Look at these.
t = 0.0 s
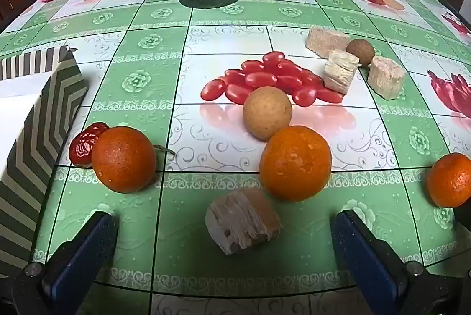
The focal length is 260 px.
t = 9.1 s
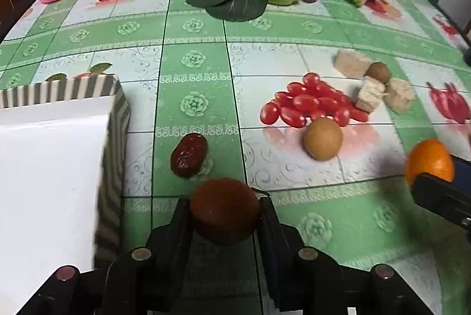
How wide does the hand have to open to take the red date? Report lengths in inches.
approximately 0.8 inches
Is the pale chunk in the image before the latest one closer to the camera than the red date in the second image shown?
yep
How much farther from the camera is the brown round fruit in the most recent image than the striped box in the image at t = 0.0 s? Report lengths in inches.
1.7 inches
